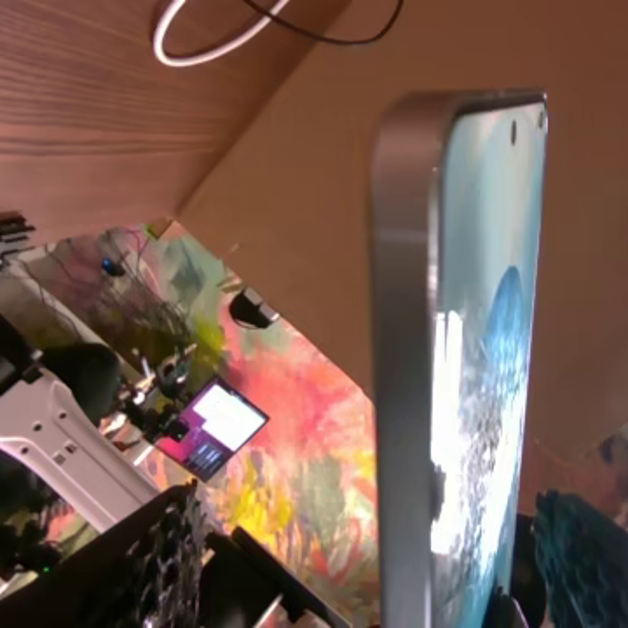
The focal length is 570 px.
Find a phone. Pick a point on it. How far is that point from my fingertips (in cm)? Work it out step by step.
Where the fingertips would meet: pixel (375, 516), depth ≈ 9.5 cm
Phone: pixel (224, 419), depth ≈ 249.7 cm
Ahead = object depth - fingertip depth = 249.7 - 9.5 = 240.2 cm
Right of the fingertips ≈ -69.4 cm
Down from the fingertips ≈ 42.4 cm
Straight-line distance = √(ahead² + right² + down²) = √(240.2² + (-69.4)² + 42.4²) = 253.6 cm
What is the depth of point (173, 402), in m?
2.274
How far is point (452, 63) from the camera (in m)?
0.813
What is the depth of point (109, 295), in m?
2.518
